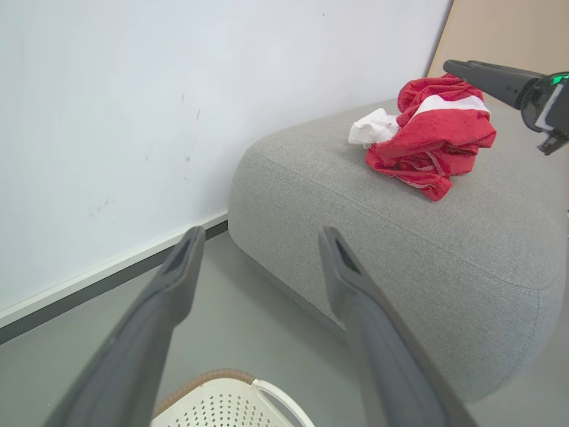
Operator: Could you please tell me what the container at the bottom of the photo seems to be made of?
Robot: It seems to be made of plastic.
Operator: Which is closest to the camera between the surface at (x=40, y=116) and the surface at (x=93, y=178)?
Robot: surface at (x=40, y=116)
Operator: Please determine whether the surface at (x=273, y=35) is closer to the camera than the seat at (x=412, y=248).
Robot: No
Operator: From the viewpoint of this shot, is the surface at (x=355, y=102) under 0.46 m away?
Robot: No
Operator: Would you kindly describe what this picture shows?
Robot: A gripper's two dark fingers are in the foreground, with a perforated basket on the grey floor, a grey upholstered seat by a pale wall, and another gripper reaching over a bundle of red and white fabric on the seat.
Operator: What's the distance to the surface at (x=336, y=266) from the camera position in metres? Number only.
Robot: 0.099
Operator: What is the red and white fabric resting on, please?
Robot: On the grey upholstered seat
